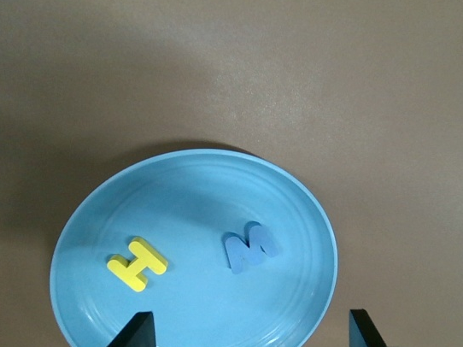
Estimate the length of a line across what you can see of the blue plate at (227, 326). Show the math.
Physical size ~ 19.4 cm
Edge pixels: (81, 204), (309, 335)
Size in the image = sqrt((309 - 81)**2 + (335 - 204)**2) = 263 px
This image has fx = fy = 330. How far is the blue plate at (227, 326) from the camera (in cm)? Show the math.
Distance from the camera = focal length * physical size / size in the image = 330 * 19.4 / 263 = 24.3 cm
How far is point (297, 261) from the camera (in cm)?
26.6
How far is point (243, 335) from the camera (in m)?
0.274
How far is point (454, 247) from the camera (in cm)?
31.4
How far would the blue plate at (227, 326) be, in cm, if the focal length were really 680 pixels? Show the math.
Distance from the camera = focal length * physical size / size in the image = 680 * 19.4 / 263 = 50.2 cm
